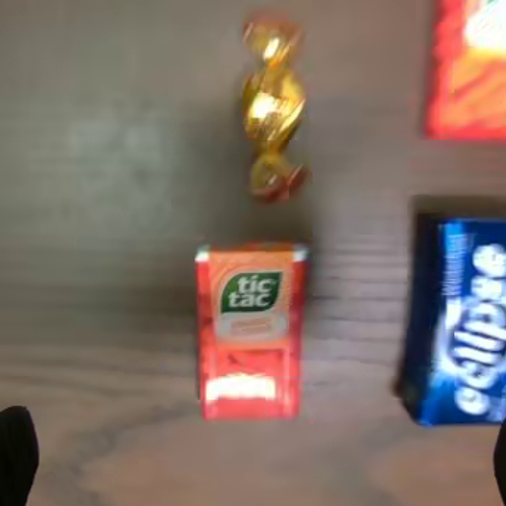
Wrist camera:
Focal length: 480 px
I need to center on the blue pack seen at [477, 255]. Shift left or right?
Right
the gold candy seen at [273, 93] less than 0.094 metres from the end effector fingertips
No
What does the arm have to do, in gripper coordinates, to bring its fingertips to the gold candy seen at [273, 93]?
0.001 metres left; 0.054 metres up; 0.106 metres forward
